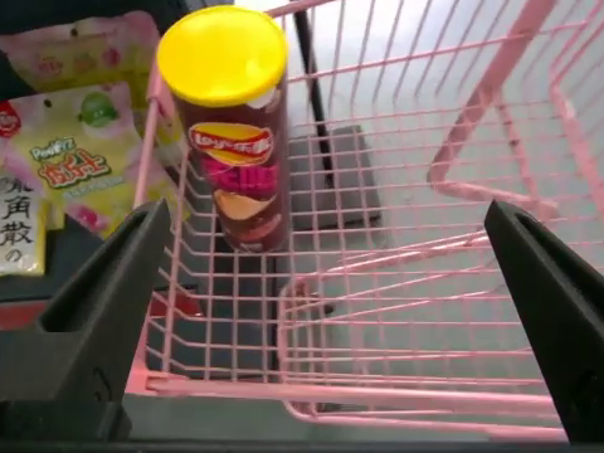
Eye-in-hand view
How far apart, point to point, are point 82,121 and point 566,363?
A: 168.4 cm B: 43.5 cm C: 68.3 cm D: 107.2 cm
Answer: B
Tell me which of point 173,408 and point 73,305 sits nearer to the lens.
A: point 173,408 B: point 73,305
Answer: B
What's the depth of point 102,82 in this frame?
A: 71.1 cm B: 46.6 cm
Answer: B
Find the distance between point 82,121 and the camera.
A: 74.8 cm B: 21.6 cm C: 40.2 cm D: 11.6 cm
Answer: C
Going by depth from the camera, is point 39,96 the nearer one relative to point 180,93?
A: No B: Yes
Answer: A
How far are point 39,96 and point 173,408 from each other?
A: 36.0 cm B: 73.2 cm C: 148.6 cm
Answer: B
